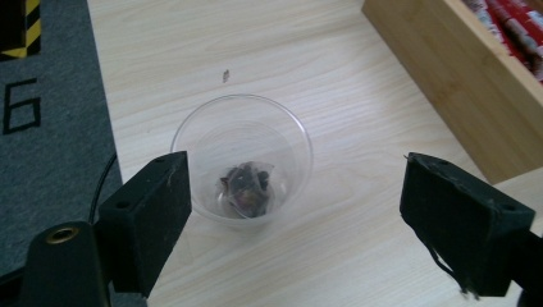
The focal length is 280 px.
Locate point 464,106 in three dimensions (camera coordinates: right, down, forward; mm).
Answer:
(168, -41, 241)

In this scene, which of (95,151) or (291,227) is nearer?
(291,227)

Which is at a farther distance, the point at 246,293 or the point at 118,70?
the point at 118,70

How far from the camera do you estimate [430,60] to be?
258 mm

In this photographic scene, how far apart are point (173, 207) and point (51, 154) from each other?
3.565ft

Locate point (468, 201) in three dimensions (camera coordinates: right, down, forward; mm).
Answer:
(50, 12, 70)

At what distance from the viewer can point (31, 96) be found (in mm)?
1004

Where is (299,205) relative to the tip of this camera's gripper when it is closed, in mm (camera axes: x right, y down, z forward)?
(13, 34, 112)

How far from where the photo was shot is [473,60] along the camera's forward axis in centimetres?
22.1

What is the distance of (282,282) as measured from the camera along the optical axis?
0.662 ft

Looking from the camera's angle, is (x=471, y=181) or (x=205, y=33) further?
(x=205, y=33)

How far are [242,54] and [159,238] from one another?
247mm

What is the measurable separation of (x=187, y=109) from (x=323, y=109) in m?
0.13

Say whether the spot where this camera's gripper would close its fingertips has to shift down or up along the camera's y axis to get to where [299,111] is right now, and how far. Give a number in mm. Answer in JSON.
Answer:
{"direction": "up", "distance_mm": 47}

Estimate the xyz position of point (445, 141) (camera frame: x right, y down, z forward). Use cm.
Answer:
(16.2, -1.2, 25.8)

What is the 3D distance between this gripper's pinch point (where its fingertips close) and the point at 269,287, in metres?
0.12

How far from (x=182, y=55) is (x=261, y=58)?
81 mm

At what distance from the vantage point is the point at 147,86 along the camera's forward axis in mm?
265

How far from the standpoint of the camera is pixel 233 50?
28.9 centimetres

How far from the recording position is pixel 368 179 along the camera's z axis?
0.24 m

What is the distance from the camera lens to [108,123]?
97.2 centimetres

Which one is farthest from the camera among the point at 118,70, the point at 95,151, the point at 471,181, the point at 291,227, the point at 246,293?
the point at 95,151

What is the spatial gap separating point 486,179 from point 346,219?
13.5 cm

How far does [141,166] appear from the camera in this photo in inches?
9.12

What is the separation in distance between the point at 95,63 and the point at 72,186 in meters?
0.50

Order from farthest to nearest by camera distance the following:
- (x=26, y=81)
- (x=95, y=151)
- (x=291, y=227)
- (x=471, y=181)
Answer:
(x=26, y=81)
(x=95, y=151)
(x=291, y=227)
(x=471, y=181)

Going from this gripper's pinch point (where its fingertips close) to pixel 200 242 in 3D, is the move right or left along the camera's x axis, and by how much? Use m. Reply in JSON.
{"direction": "left", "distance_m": 0.063}
